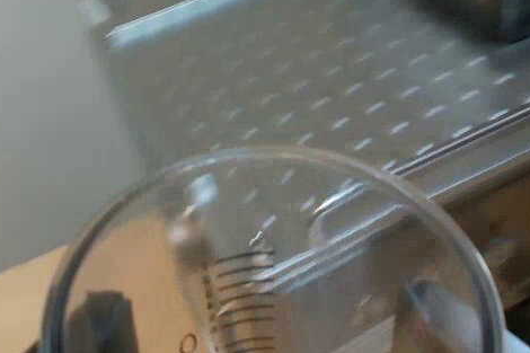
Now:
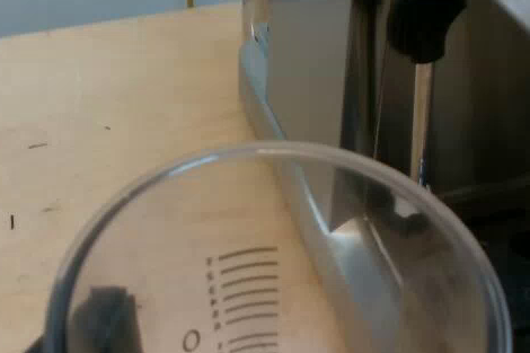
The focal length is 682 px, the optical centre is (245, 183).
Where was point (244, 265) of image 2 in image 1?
moved
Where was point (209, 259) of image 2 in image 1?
moved
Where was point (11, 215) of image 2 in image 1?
out of view
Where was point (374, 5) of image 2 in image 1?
hidden
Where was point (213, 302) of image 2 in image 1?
moved
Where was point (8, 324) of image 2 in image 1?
out of view
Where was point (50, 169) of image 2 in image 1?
out of view
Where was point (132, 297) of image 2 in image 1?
moved
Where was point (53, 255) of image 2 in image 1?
out of view
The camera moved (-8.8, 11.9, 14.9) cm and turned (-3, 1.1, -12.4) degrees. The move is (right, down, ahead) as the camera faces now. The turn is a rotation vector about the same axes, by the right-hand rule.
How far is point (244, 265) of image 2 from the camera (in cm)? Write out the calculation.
Match in image 1: it moved, so can't triangulate
Depth: about 11.3 cm
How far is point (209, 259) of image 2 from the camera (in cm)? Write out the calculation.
Match in image 1: it moved, so can't triangulate
Depth: about 11.0 cm
